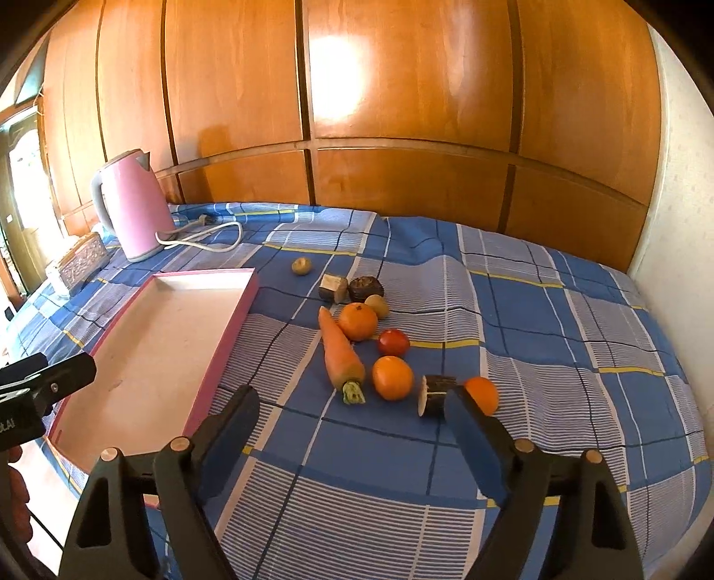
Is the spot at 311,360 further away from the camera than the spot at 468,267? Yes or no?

No.

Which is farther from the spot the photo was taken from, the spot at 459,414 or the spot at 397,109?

The spot at 397,109.

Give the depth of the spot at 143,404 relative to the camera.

20.7 cm.

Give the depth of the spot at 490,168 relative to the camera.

40.5 cm.

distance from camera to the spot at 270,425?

20.3 cm.

